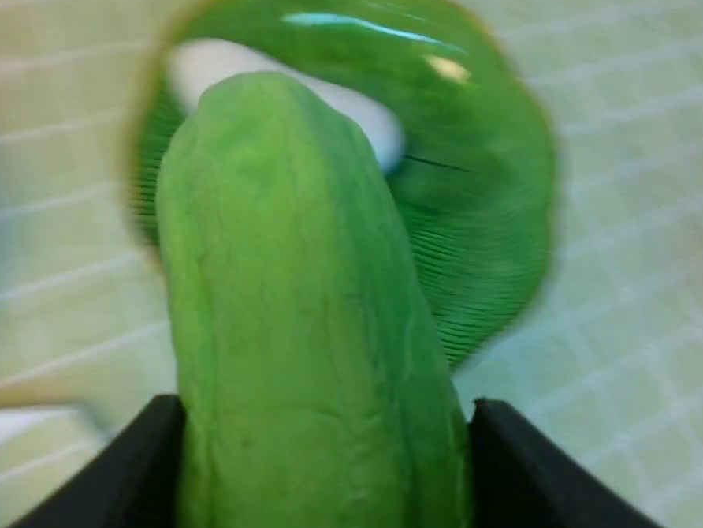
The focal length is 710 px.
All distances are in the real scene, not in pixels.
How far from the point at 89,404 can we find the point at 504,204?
24.7 centimetres

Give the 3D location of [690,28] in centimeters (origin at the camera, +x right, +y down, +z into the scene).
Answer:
(26.6, -18.5, 58.1)

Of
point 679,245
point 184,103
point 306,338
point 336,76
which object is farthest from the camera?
point 679,245

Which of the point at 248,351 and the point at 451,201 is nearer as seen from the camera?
the point at 248,351

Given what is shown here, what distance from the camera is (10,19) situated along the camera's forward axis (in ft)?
1.22

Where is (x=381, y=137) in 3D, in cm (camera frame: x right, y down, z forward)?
(1.5, -6.4, 36.5)

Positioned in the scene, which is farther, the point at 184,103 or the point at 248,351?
the point at 184,103

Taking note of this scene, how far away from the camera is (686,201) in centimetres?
51.7

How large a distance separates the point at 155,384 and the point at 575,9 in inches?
16.03

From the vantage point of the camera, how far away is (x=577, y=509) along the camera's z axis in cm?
8.3

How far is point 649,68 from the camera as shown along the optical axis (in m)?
0.55

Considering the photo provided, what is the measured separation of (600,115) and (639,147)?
3.6 centimetres

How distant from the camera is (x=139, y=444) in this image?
0.312ft

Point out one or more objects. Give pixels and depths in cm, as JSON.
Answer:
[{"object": "green gourd", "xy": [295, 297], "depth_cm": 9.7}]

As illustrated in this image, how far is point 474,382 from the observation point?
0.41 m

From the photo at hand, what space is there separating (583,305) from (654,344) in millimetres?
55

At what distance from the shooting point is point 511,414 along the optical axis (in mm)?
110

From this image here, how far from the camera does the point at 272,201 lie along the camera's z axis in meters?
0.10
